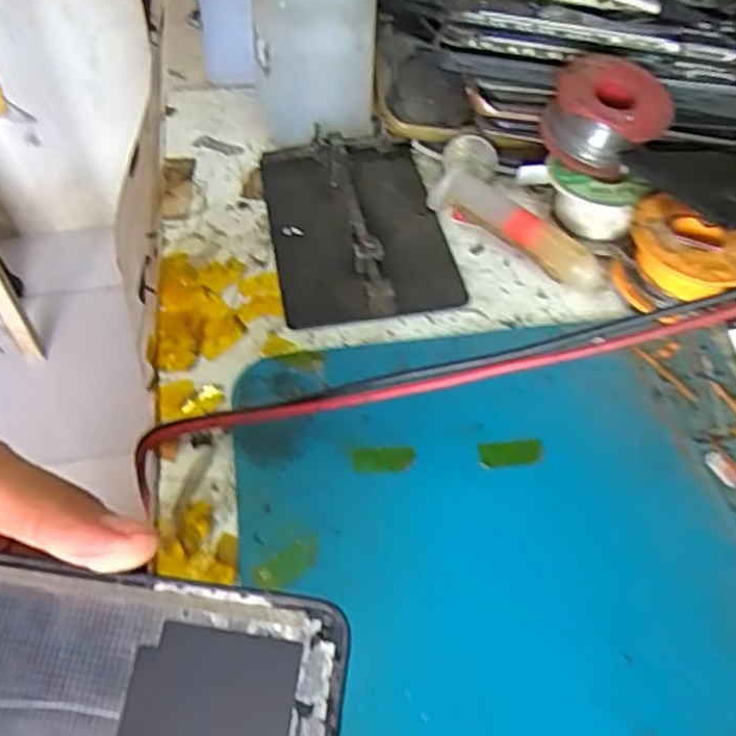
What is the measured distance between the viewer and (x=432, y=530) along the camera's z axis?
24.7 centimetres

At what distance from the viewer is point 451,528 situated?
9.78 inches

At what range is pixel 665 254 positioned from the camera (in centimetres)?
28.5

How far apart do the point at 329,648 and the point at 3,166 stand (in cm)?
162.8

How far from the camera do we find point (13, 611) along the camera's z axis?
185 millimetres

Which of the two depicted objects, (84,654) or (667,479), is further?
(667,479)

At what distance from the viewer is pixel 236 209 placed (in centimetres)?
34.2

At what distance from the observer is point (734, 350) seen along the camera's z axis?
0.30 meters

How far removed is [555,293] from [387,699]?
0.18 metres

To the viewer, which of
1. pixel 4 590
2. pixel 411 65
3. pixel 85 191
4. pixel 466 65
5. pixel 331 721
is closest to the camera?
pixel 331 721

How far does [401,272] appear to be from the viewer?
31.2cm

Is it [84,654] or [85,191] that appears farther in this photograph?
[85,191]

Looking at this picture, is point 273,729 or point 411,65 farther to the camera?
point 411,65

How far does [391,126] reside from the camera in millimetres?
363

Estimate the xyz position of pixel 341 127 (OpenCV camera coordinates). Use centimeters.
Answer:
(-1.3, -12.5, 36.1)

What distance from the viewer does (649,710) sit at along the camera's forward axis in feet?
0.71

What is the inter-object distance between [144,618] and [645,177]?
0.27 m

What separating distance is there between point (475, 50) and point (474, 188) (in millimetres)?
80

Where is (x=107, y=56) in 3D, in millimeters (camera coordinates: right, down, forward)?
(-523, -627, 1383)

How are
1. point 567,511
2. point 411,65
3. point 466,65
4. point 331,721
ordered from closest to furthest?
point 331,721 → point 567,511 → point 466,65 → point 411,65

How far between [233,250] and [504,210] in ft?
0.41

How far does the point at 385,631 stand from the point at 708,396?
0.15 m

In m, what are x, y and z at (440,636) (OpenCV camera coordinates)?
(0.022, 0.082, 0.229)
